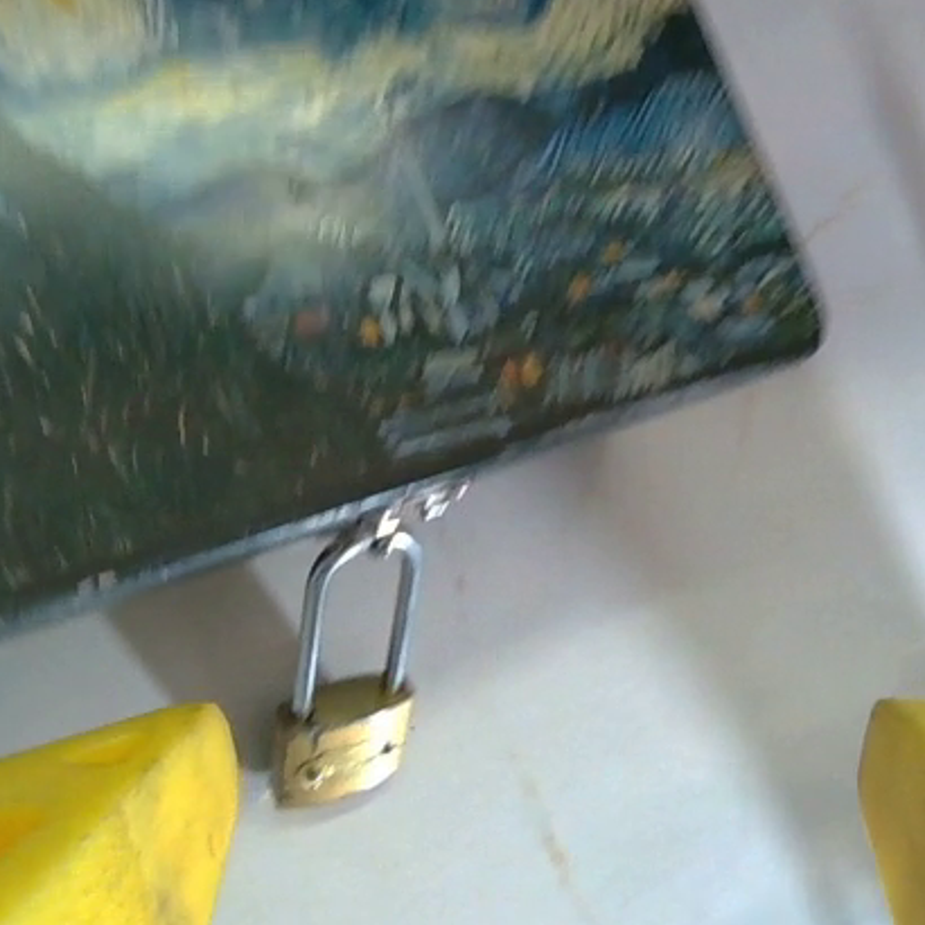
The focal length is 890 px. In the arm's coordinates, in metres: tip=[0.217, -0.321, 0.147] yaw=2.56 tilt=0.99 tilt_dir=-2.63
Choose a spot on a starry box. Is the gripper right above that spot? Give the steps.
Starry box: pixel (262, 217)
Spot straight below the gripper: (366, 749)
Gap right in the image ~ -0.025 m
Gap up in the image ~ 0.082 m
Image right, in the arm's axes = (cos(yaw), sin(yaw)) = (cos(2.56), sin(2.56)) = (-0.836, 0.549)
Image up, in the arm's axes = (-sin(yaw), cos(yaw)) = (-0.549, -0.836)
Move = gap right * image right + gap up * image up = -0.025 * (-0.836, 0.549) + 0.082 * (-0.549, -0.836) = (-0.024, -0.082) m
Target = tip + move = (0.217, -0.321) + (-0.024, -0.082) = (0.193, -0.403) m
Distance to move = sqrt((-0.024)**2 + (-0.082)**2) = 0.085 m
Lined up (within 0.02 m)? 0.085 >= 0.02, so no
